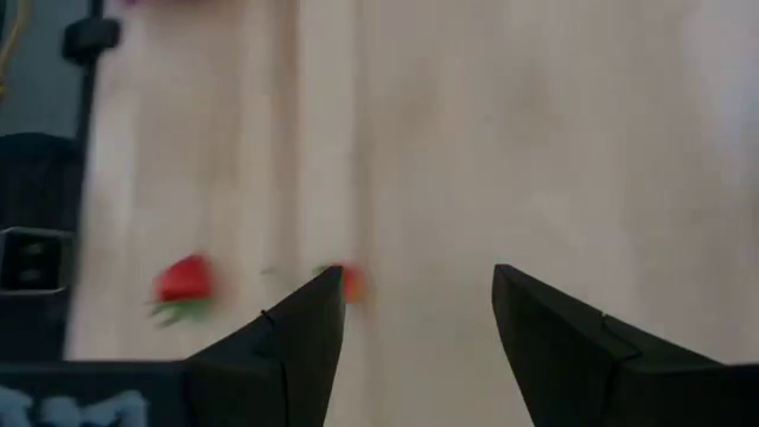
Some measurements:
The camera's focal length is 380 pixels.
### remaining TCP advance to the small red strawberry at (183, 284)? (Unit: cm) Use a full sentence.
Depth-wise, along the approach, the small red strawberry at (183, 284) lies in front of the fingers by 12.7 cm.

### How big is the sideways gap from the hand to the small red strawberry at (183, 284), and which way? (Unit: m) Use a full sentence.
The side offset from the fingertips to the small red strawberry at (183, 284) works out to 0.144 m left.

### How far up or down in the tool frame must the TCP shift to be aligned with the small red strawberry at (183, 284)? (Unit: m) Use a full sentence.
For the arm to point straight at the small red strawberry at (183, 284), its up/down shift in the end effector's frame is 0.077 m down.

